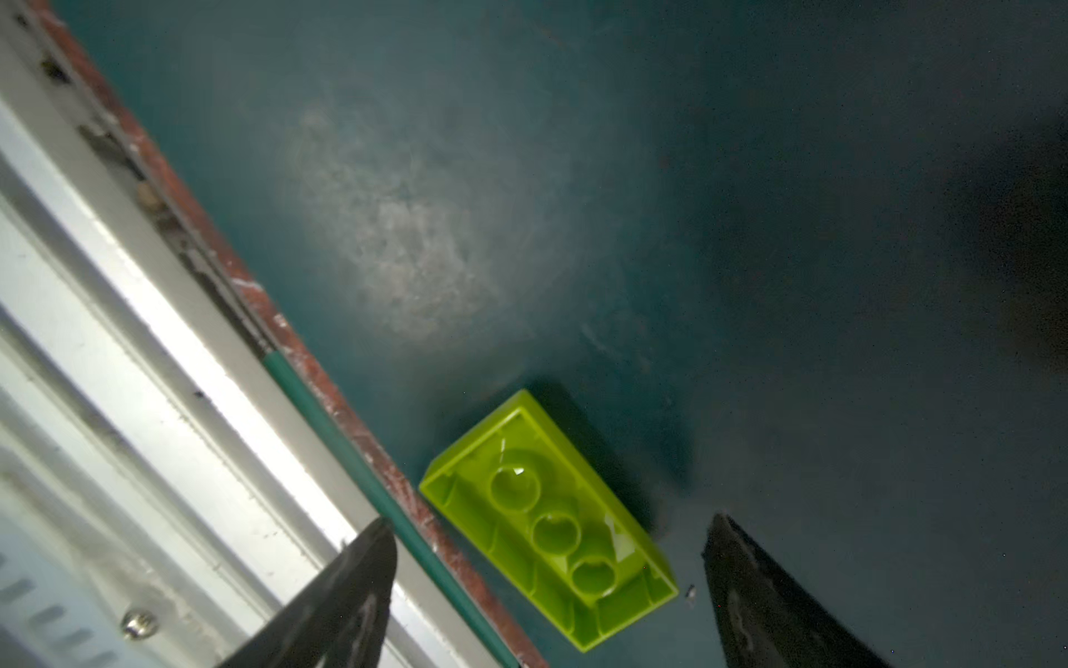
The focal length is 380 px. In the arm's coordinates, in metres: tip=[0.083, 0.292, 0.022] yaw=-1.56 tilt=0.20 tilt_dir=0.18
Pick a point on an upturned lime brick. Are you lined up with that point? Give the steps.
Upturned lime brick: pixel (555, 535)
Going straight down, the gripper lands at: (547, 534)
Error right in the image ≈ 0.002 m
Error up in the image ≈ -0.002 m
Image right, in the arm's axes = (cos(yaw), sin(yaw)) = (cos(-1.56), sin(-1.56)) = (0.011, -1.000)
Image up, in the arm's axes = (-sin(yaw), cos(yaw)) = (1.000, 0.011)
Move = error right · image right + error up · image up = 0.002 · (0.011, -1.000) + (-0.002) · (1.000, 0.011) = (-0.002, -0.002) m
Goal = tip + move = (0.083, 0.292) + (-0.002, -0.002) = (0.081, 0.290) m
Length of the move = √((-0.002)² + (-0.002)²) = 0.003 m
Lined up (within 0.02 m)? 0.003 < 0.02, so yes
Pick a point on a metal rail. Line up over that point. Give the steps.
Metal rail: pixel (173, 358)
Going straight down, the gripper lands at: (547, 534)
Error right in the image ≈ -0.098 m
Error up in the image ≈ 0.040 m
Image right, in the arm's axes = (cos(yaw), sin(yaw)) = (cos(-1.56), sin(-1.56)) = (0.011, -1.000)
Image up, in the arm's axes = (-sin(yaw), cos(yaw)) = (1.000, 0.011)
Move = error right · image right + error up · image up = -0.098 · (0.011, -1.000) + 0.040 · (1.000, 0.011) = (0.039, 0.098) m
Goal = tip + move = (0.083, 0.292) + (0.039, 0.098) = (0.122, 0.390) m
Length of the move = √(0.039² + 0.098²) = 0.105 m
Lined up already (within 0.02 m)? 0.105 ≥ 0.02, so no
